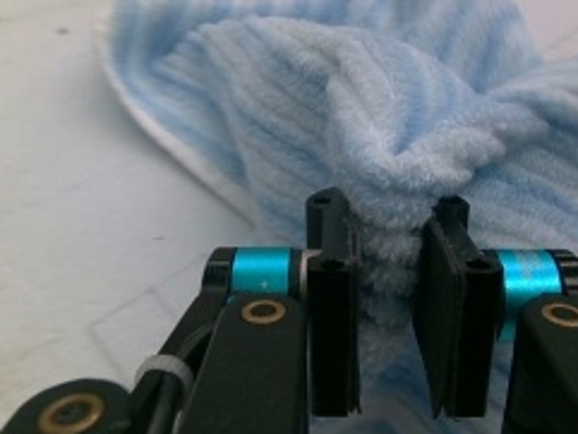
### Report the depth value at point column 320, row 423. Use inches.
5.2 inches

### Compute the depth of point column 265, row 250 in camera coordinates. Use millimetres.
89 millimetres

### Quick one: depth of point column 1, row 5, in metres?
0.292 metres

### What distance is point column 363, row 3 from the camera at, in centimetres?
22.2 centimetres

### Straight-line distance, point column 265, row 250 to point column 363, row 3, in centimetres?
16.9 centimetres

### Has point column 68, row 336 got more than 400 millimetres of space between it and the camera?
no

